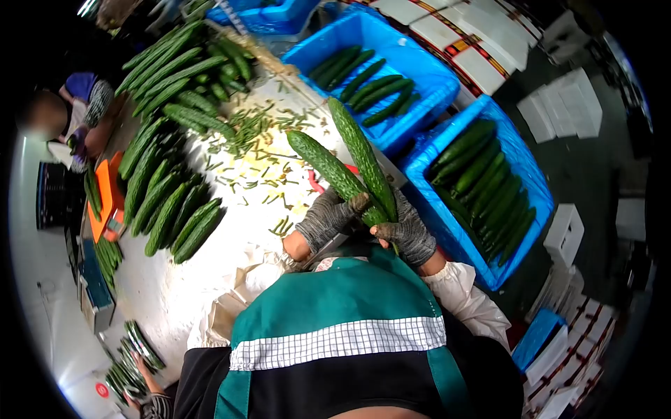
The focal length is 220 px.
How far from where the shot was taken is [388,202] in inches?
13.08

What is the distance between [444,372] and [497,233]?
0.534 metres

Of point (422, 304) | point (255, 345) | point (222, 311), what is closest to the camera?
point (255, 345)

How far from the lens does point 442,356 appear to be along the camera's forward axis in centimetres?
15.2

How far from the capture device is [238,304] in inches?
10.71

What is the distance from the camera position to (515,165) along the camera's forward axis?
50.9cm

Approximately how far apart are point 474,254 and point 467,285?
0.220 meters

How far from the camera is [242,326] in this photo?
19.4 cm

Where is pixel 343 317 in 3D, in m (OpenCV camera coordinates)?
(0.008, 0.103, 0.189)

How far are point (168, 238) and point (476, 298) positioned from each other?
71.1 cm

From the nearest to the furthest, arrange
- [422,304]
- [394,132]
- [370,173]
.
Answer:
[422,304] < [370,173] < [394,132]

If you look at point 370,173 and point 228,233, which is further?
point 228,233

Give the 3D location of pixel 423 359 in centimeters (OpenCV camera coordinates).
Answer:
(8.5, 14.3, 15.8)

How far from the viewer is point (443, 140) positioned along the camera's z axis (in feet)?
1.510

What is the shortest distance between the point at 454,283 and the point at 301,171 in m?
0.375

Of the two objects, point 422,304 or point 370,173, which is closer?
point 422,304

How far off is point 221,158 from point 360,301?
0.483 meters

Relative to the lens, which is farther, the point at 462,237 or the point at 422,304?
the point at 462,237

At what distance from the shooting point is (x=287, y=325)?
19.0 centimetres

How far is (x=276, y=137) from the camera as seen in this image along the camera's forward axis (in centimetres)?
46.5

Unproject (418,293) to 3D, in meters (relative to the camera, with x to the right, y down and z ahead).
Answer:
(0.096, 0.095, 0.223)

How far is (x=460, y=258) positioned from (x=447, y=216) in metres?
0.143

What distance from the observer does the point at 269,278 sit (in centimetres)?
28.7
